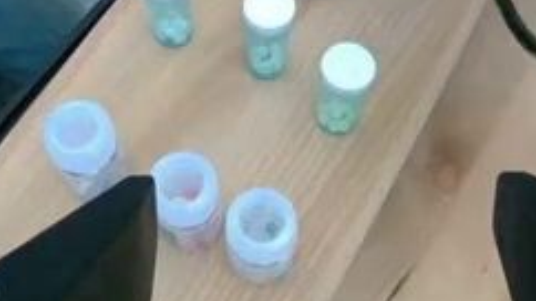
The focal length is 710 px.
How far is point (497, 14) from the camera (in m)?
0.50
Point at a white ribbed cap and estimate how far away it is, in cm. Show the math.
Location: (80, 133)
Edges: (80, 100), (80, 173)
Size in pixels = 173 - 100 = 73 px
True size: about 3.5 cm
Depth = focal length * true size / size in pixels = 710 * 3.5 / 73 = 34.0 cm
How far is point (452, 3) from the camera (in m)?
0.45
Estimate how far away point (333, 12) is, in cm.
44.5
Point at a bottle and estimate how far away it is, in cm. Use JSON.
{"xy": [266, 9], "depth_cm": 36.7}
